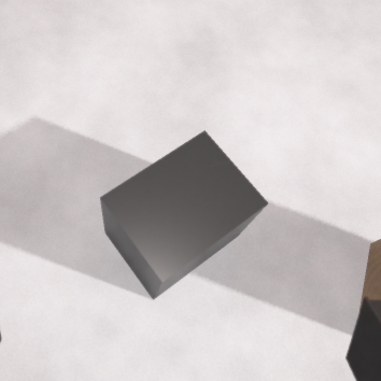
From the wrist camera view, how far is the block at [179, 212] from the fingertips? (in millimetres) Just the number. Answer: 64
